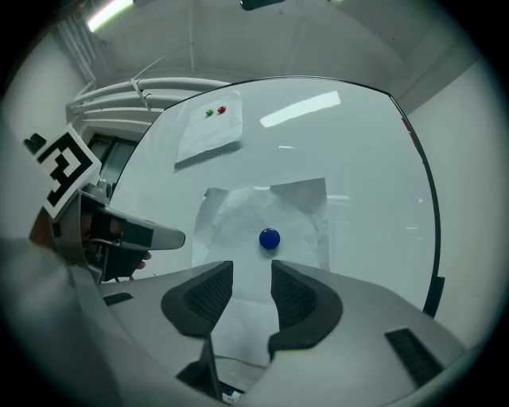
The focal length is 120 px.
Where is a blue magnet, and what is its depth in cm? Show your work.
Pixel: (269, 236)
Edge pixels: (269, 228), (269, 249)
Size in pixels = 249 - 228 = 21 px
Actual size ≈ 2.9 cm
Depth = focal length × actual size / size in pixels = 120 × 2.9 / 21 = 16.6 cm
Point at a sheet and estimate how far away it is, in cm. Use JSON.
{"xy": [232, 218], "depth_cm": 19.3}
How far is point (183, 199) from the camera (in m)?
0.241
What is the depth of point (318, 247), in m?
0.147
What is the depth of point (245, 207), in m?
0.193
